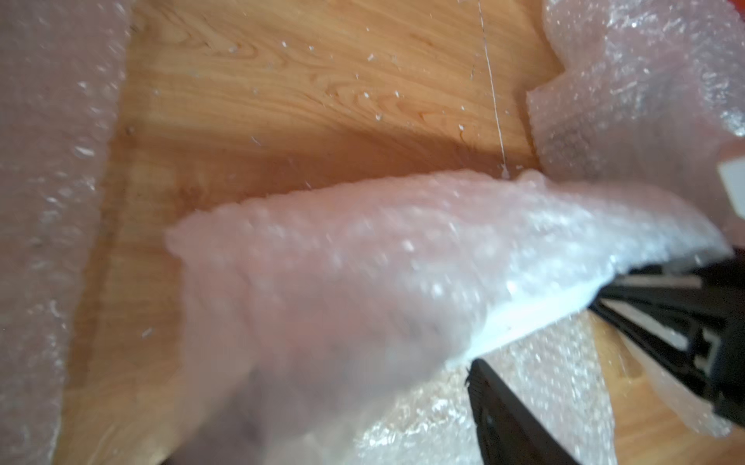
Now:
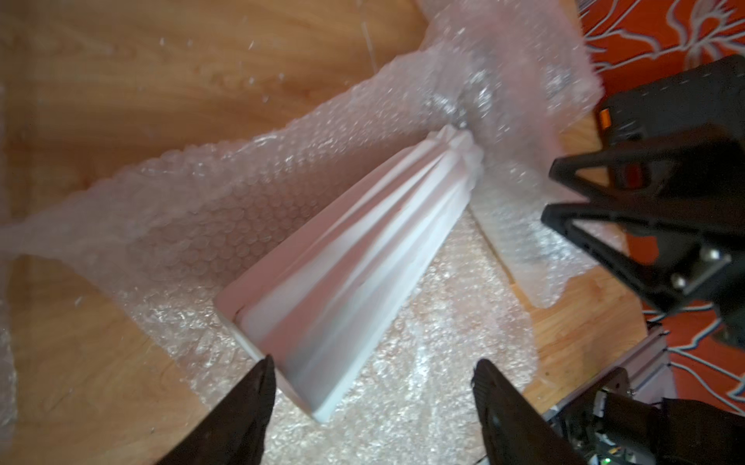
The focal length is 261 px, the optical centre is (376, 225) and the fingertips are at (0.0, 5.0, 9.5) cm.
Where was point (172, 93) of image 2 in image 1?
[285, 100]
